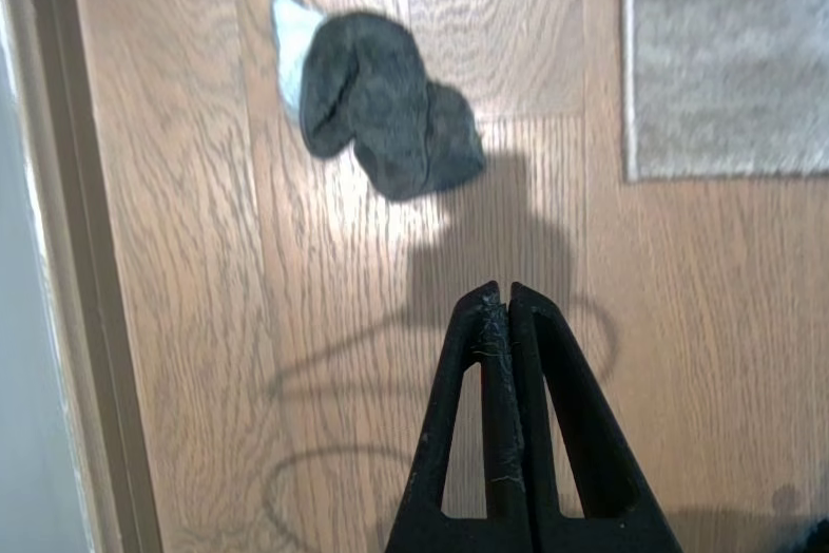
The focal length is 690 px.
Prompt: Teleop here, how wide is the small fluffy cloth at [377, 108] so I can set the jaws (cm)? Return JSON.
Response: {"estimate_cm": 13.8}

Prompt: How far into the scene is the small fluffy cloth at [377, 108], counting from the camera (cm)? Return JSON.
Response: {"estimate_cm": 44.3}

